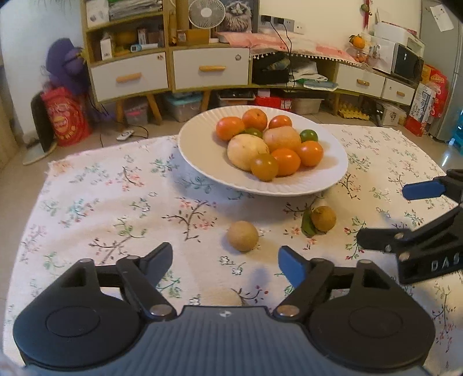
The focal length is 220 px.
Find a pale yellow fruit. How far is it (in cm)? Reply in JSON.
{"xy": [243, 148], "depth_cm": 24.0}
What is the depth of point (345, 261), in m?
0.179
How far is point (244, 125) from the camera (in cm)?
27.1
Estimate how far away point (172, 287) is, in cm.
16.3
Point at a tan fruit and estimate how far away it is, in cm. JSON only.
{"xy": [283, 137], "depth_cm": 25.2}
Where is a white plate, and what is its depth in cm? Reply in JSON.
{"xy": [201, 149], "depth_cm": 25.4}
